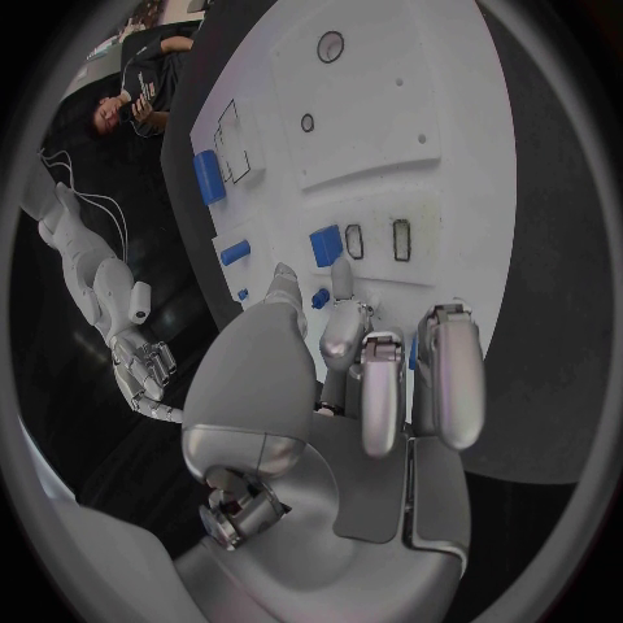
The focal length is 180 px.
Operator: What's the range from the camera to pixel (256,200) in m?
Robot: 0.185
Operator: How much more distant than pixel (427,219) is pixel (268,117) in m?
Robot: 0.035
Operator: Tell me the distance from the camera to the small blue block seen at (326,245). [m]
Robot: 0.123
